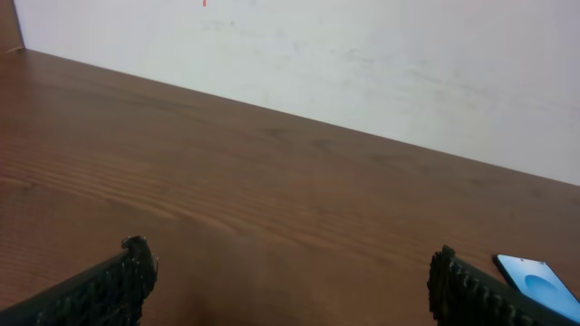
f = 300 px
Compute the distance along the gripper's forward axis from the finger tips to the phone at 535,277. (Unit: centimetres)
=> 18.8 cm from the fingertips.
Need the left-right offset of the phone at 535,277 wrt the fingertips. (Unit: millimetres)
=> Best guess: 296 mm right.
